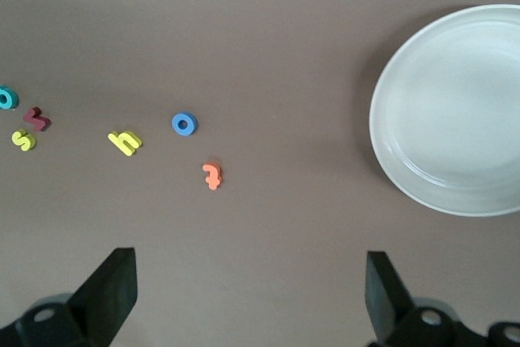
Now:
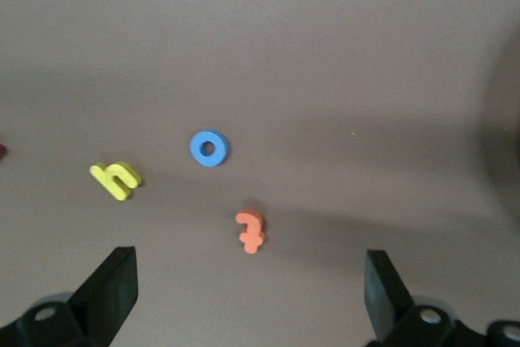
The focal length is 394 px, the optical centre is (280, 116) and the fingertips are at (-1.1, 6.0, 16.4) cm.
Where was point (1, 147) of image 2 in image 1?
[47, 120]
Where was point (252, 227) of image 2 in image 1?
[213, 173]
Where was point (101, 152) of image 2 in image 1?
[115, 125]
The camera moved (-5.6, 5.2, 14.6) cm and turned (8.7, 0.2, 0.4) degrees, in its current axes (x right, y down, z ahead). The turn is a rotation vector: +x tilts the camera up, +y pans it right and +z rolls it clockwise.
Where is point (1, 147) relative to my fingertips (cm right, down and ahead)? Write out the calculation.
Same point in image 1: (47, 120)
Lens distortion: small
With the camera's turn undone = (47, 120) rotated by (-8.7, -0.2, -0.4) degrees = (42, 182)
Disparity in x = 42 - 1 = 41 px
Pixels from centre = 42 - 280 = -238 px
Depth = (focal length × move right - pixels from centre × move ahead) / disparity = (394 × (-5.6) - (-238) × 14.6) / 41 = (-2206.4 - (-3474.8)) / 41 = 1268.4 / 41 = 30.9 cm
Right of the camera ≈ -22.1 cm
Down from the camera ≈ 2.5 cm
Offset = (right, down, depth) - fingertips = (-22.1, 2.5, 30.9) - (-1.1, 6.0, 16.4) = (-21.0, -3.5, 14.5) cm
Would closing now pinch that exact spot? no
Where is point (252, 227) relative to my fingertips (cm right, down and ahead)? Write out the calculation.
Same point in image 1: (213, 173)
Lens distortion: small
With the camera's turn undone = (213, 173) rotated by (-8.7, -0.2, -0.4) degrees = (210, 236)
Disparity in x = 210 - 252 = -42 px
Pixels from centre = 210 - 280 = -70 px
Depth = (focal length × move right - pixels from centre × move ahead) / disparity = (394 × (-5.6) - (-70) × 14.6) / (-42) = (-2206.4 - (-1022)) / (-42) = -1184.4 / (-42) = 28.2 cm
Right of the camera = (x - centre x) × depth / focal length = (252 - 280) × 28.2 / 394 = -2.0 cm
Down from the camera = (y - centre y) × depth / focal length = (227 - 116) × 28.2 / 394 = 7.9 cm
Offset = (right, down, depth) - fingertips = (-2.0, 7.9, 28.2) - (-1.1, 6.0, 16.4) = (-0.9, 1.9, 11.8) cm
Would closing now pinch that exact spot? no
